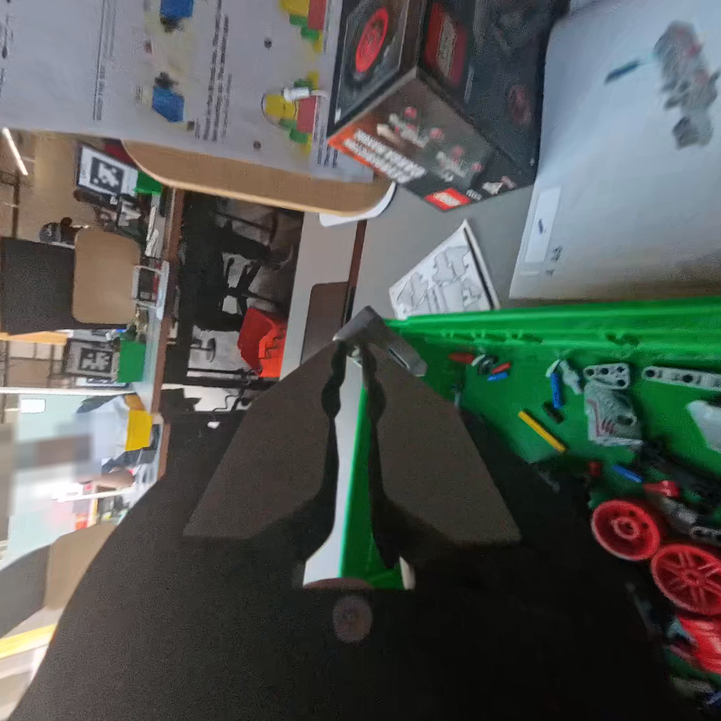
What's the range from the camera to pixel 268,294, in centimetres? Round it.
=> 251 centimetres.
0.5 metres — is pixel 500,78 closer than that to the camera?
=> Yes.
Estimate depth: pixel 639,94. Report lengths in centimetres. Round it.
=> 22 centimetres.
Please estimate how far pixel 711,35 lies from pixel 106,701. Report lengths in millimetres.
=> 341 millimetres.
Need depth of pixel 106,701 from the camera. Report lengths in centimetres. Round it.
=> 4 centimetres.
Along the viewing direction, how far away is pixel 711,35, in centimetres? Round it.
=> 20 centimetres.
